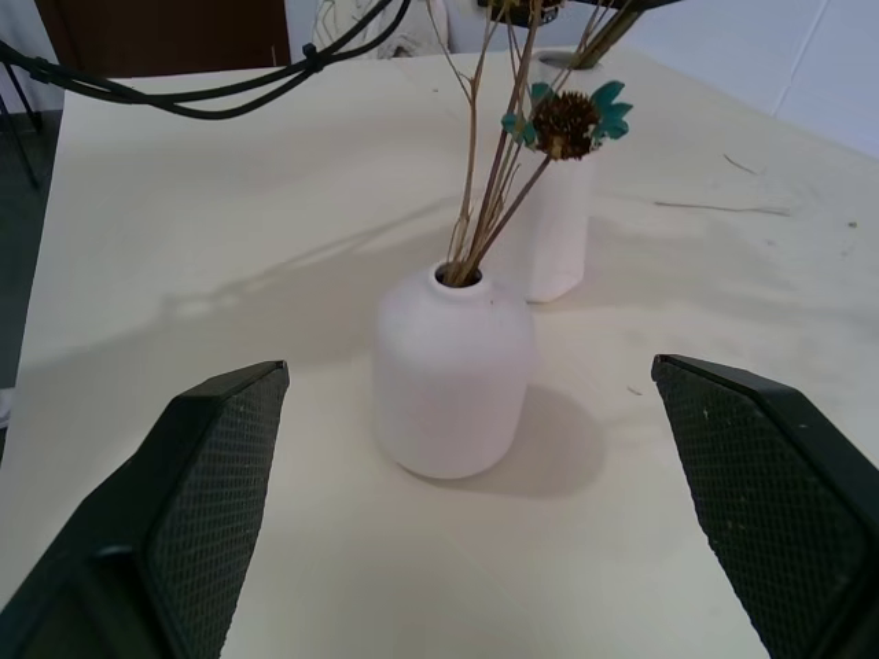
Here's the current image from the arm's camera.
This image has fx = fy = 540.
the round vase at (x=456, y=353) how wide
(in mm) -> 67
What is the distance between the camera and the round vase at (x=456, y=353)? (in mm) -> 208
